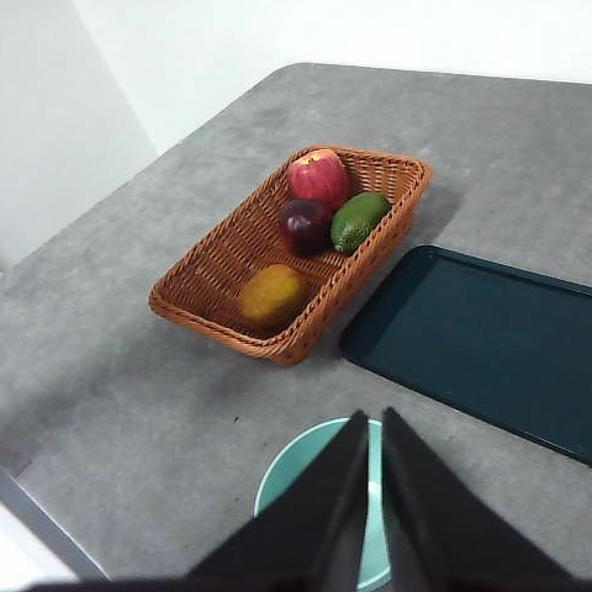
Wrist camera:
the yellowish fruit at <273, 295> along-axis offset from fingertips (cm) = 39.9
sideways alignment to the plate at <511, 349> (cm; positive means right) = 12.2
tool tip to the plate at <511, 349> along axis (cm) = 33.4
